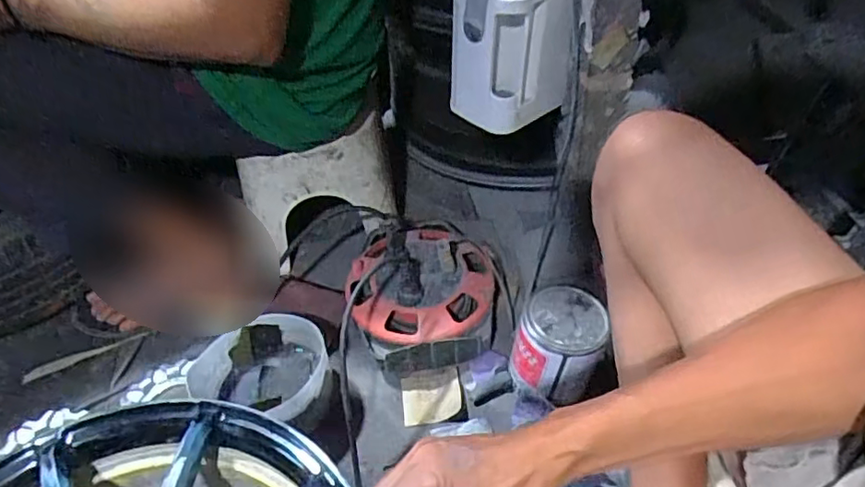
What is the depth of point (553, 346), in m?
0.694
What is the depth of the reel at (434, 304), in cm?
82.3
